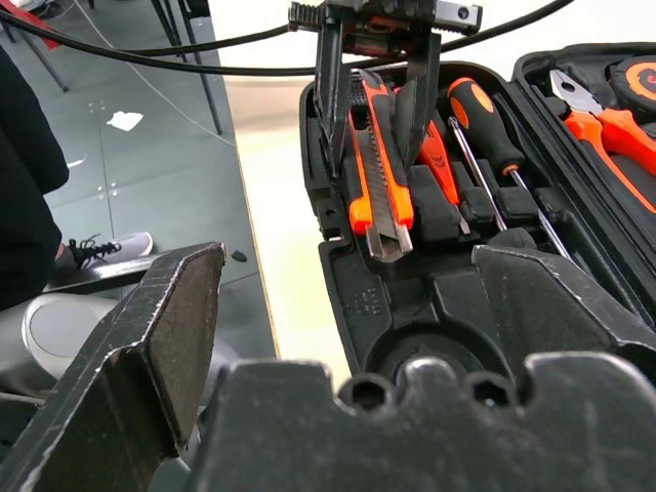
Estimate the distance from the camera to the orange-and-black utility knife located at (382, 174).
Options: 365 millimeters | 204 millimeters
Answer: 204 millimeters
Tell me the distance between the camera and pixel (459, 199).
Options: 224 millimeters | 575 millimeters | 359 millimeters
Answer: 224 millimeters
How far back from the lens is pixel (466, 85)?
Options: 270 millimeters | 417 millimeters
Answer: 270 millimeters
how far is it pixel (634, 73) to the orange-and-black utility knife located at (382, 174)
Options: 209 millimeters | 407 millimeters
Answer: 209 millimeters
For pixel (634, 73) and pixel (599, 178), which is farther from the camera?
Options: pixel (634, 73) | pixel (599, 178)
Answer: pixel (634, 73)
